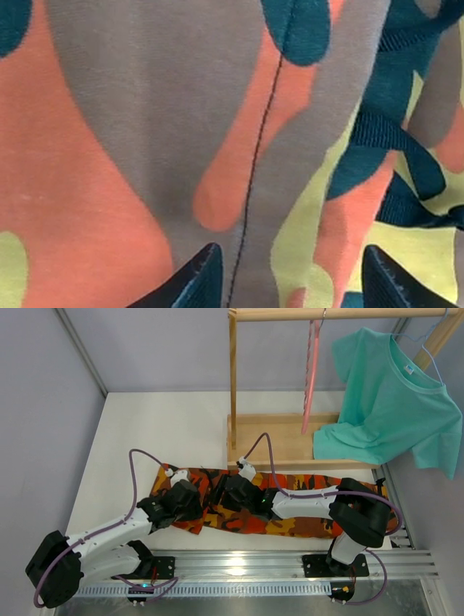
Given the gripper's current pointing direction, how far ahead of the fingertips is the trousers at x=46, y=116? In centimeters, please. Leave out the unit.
1.8
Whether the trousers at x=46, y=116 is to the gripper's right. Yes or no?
No
